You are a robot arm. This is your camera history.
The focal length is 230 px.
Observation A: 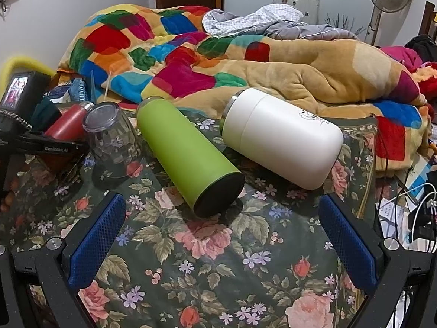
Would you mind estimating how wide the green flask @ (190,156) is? 6.1 centimeters
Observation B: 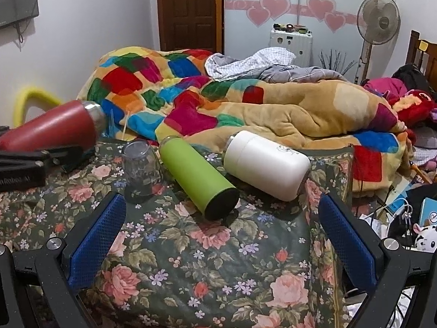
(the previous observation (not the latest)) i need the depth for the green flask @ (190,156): 23.7 centimeters
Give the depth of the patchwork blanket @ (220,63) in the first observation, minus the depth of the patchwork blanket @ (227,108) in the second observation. -12.3 centimeters
